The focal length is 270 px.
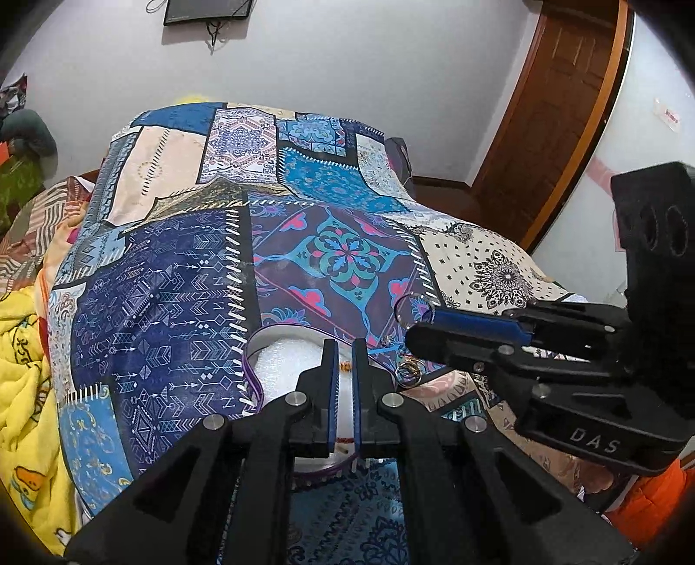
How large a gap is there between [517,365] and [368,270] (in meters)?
0.198

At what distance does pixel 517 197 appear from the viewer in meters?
1.614

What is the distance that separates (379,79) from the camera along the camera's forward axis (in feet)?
3.929

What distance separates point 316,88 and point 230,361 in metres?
1.441

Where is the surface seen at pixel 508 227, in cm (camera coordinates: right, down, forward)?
(120.4, -39.8, 172.7)

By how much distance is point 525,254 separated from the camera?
396mm

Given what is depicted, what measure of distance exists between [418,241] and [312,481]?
0.282m

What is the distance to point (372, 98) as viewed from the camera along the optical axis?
1.288 metres

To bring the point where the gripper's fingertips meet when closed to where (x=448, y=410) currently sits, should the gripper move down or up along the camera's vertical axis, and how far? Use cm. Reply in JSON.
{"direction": "down", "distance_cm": 7.2}

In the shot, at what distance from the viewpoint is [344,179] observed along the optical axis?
610mm

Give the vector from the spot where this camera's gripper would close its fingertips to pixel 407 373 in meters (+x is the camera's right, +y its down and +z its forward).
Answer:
(0.050, 0.045, 0.084)

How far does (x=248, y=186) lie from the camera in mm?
351

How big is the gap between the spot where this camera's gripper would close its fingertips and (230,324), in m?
0.110

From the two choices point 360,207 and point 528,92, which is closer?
point 360,207

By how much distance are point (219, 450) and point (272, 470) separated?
0.055ft

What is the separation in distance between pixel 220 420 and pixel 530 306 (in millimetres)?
161

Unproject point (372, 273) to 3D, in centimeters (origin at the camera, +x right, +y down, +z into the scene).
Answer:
(2.3, -0.6, 26.6)

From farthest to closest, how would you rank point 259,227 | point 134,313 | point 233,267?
point 259,227 → point 233,267 → point 134,313

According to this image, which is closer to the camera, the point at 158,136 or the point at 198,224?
the point at 198,224

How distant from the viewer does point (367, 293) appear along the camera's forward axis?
10.06 inches

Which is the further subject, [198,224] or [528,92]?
[528,92]

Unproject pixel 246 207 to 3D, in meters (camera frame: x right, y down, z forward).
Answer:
(-0.115, -0.082, 0.277)

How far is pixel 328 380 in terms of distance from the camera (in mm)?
91

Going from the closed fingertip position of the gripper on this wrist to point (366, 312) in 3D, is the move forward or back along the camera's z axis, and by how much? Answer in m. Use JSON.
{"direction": "forward", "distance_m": 0.115}

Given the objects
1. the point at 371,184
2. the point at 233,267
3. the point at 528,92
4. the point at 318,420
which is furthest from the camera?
the point at 528,92

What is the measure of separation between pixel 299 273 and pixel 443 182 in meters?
2.110

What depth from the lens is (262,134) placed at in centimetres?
55.3
